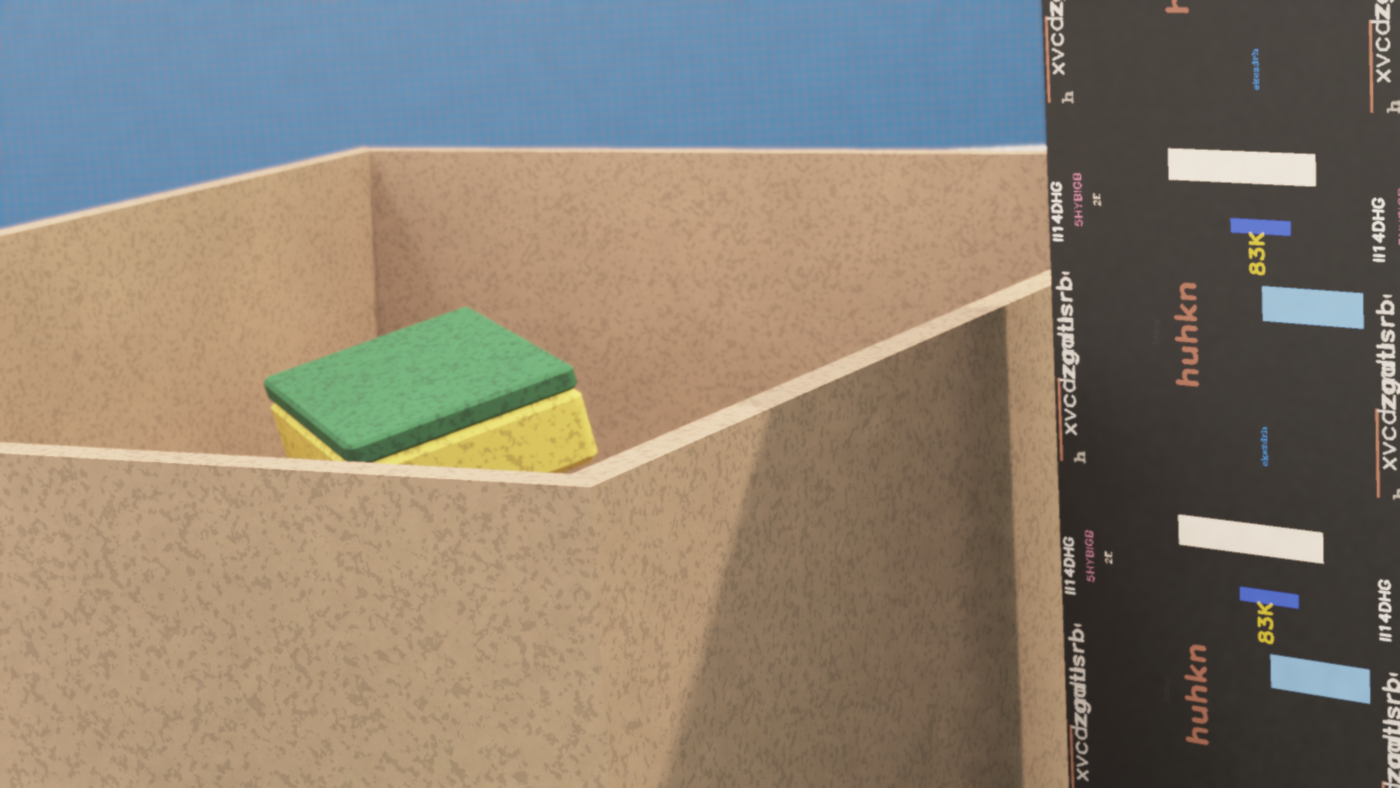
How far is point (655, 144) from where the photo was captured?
13.175 feet

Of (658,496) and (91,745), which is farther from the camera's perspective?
(91,745)

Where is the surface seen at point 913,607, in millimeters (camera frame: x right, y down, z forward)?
(39, 39, 607)

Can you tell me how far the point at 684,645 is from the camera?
1.728 feet

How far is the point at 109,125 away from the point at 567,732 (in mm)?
3627

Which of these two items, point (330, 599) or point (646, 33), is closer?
point (330, 599)

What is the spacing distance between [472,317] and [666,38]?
3148mm

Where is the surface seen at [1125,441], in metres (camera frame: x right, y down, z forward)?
(0.076, 0.008, 0.591)

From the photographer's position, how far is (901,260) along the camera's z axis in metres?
0.90

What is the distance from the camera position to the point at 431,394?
0.81 metres

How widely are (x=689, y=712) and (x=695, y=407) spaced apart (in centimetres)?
41.3

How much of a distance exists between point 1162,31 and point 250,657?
0.19 meters

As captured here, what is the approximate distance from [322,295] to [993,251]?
0.20m

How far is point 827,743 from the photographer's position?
576 millimetres

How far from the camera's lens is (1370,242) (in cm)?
55.1

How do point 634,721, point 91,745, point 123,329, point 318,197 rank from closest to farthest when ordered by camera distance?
point 634,721 < point 91,745 < point 123,329 < point 318,197

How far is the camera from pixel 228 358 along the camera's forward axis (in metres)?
0.91

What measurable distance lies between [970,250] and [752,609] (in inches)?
14.05

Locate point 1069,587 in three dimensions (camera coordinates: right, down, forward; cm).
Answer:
(6.7, 3.5, 60.5)

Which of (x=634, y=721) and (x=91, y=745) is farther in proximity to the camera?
(x=91, y=745)

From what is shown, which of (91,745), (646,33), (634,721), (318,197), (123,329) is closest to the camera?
(634,721)

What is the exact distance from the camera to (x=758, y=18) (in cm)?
398.1

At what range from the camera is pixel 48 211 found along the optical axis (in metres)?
4.07
